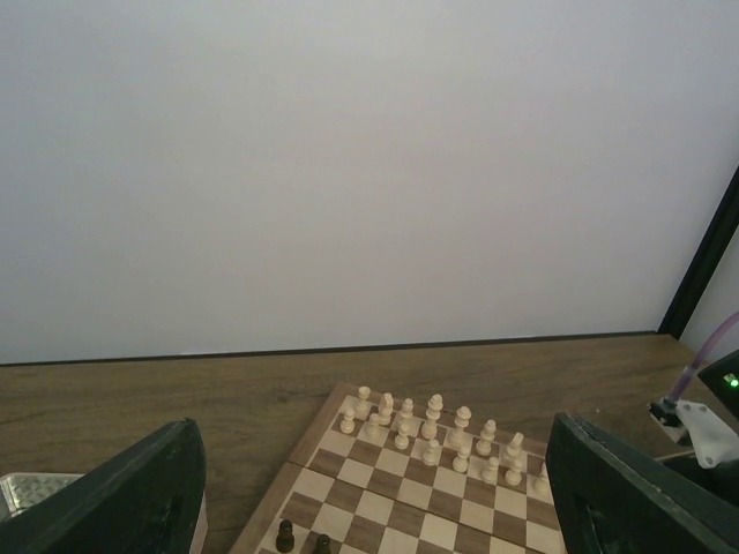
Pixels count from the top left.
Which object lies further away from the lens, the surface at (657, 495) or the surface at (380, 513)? surface at (380, 513)
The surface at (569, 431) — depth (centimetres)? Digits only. 8.5
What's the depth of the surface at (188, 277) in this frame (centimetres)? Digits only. 60.3
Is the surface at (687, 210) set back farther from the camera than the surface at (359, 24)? yes
